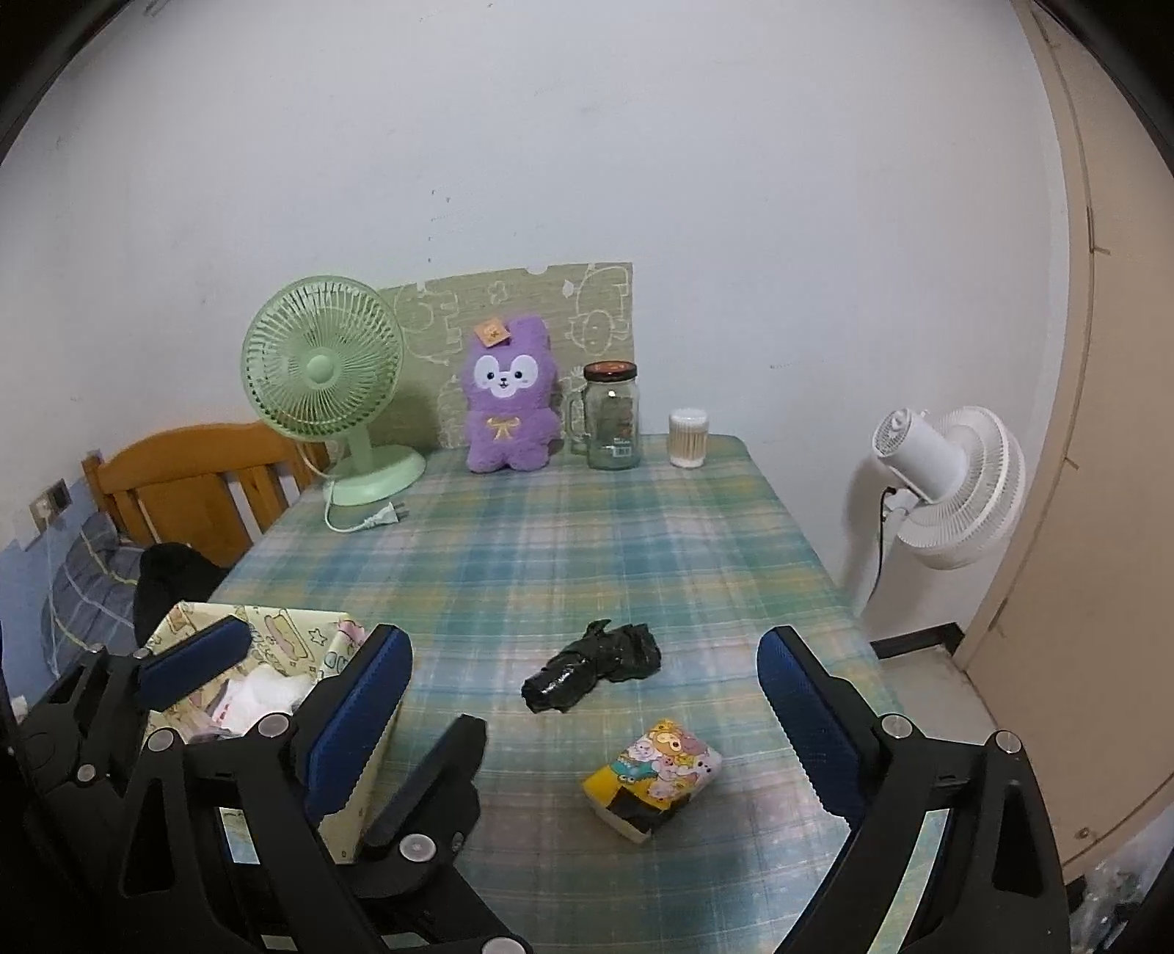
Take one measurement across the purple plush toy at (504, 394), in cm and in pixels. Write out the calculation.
Real span ≈ 12.2 cm
Endpoints: (466, 396), (551, 392)
Apparent span = √((551 − 466)² + (396 − 392)²) = 85 px
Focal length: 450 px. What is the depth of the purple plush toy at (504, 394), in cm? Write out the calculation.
Distance = focal length × real span / apparent span = 450 × 12.2 / 85 = 64.6 cm
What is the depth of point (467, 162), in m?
0.505
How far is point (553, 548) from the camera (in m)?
0.479
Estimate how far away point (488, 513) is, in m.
0.547
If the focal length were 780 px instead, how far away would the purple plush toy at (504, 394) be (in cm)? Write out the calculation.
Distance = focal length × real span / apparent span = 780 × 12.2 / 85 = 112.0 cm
